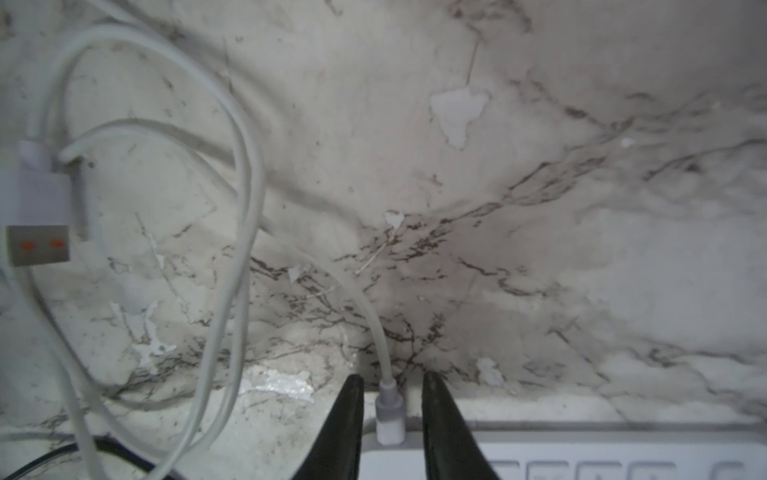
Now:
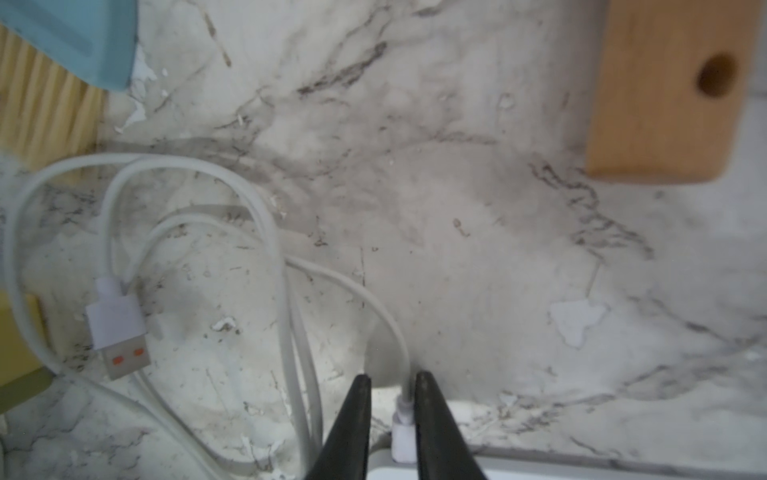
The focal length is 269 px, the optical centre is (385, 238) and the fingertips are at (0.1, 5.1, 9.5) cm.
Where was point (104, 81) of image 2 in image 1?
out of view
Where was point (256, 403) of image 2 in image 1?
[123, 258]
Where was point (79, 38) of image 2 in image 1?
out of view
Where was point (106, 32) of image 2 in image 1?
out of view
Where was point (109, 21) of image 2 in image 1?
out of view
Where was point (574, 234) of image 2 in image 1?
[451, 4]
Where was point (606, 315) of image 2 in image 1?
[487, 105]
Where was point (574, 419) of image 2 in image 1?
[462, 234]
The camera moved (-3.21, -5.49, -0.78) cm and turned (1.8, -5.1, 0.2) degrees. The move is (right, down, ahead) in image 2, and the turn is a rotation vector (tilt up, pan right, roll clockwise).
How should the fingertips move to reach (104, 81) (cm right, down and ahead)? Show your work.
In image 1: out of view, so can't triangulate
Estimated depth ≈ 8.8 cm
Right of the camera ≈ -9.3 cm
Down from the camera ≈ -4.8 cm
From the fingertips = (right, down, depth) − fingertips = (-9.3, -4.8, 8.8) − (0.1, 5.1, 9.5) = (-9.4, -9.9, -0.7) cm
If I closed now, would that point be between the fingertips? no
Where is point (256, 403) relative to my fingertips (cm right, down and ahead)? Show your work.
In image 1: (123, 258)
Lens distortion: small
Without the rotation = (123, 258) rotated by (-1.8, 5.1, -0.2) degrees = (166, 265)
Shift in y = 265 − 403 = -138 px
Pixels from centre = 265 − 238 = 27 px
Depth = (focal length × move down − pixels from centre × move ahead) ÷ shift = (269 × (-5.49) − 27 × (-0.78)) ÷ (-138) = (-1476.81 − (-21.06)) ÷ (-138) = -1455.75 ÷ (-138) = 10.5 cm
Right of the camera ≈ -5.1 cm
Down from the camera ≈ 6.0 cm
From the fingertips = (right, down, depth) − fingertips = (-5.1, 6.0, 10.5) − (0.1, 5.1, 9.5) = (-5.2, 0.9, 1.0) cm
If I closed now, would that point be between the fingertips? no
